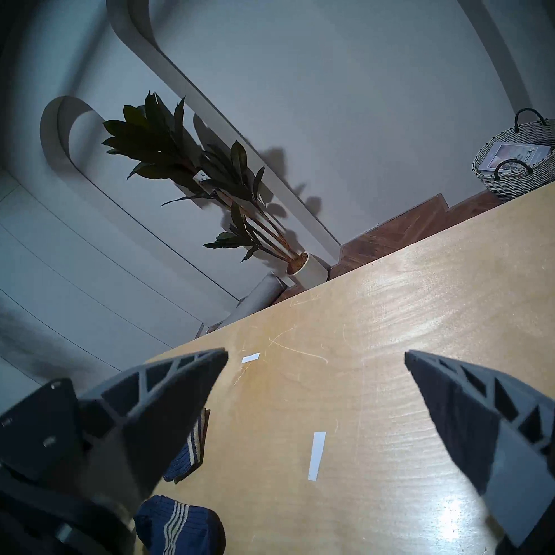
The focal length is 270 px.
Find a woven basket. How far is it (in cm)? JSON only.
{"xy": [554, 133], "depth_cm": 87.2}
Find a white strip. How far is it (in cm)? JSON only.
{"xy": [318, 442], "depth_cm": 25.2}
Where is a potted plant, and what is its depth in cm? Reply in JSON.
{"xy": [152, 135], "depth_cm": 122.6}
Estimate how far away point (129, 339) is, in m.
2.226
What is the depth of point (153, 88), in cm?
127.7
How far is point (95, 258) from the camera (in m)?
2.214
